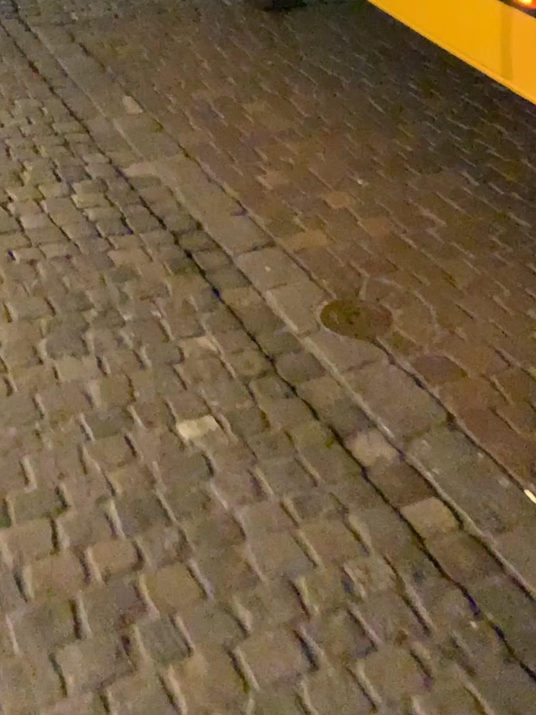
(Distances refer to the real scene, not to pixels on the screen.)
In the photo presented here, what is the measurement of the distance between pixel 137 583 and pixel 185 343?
77 cm

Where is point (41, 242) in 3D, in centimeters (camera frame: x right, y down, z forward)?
(-62, -32, 279)

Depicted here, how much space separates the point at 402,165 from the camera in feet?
11.0

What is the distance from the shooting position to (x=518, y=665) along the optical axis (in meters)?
1.67

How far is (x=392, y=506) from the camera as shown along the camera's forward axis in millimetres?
1971

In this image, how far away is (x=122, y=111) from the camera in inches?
145

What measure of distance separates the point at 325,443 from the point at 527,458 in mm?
409

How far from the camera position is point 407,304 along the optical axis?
101 inches

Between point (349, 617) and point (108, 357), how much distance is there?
0.89 meters

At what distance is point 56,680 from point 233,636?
284 mm

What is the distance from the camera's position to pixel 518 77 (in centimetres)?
293

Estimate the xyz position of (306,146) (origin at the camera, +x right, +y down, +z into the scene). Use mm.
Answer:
(131, -726, 3477)

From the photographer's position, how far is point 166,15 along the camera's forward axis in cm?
472

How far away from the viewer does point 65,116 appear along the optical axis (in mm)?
3623

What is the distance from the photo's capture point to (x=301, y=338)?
2453 mm

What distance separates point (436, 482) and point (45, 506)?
2.46ft

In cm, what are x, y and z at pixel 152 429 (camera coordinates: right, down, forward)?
(-24, 15, 212)
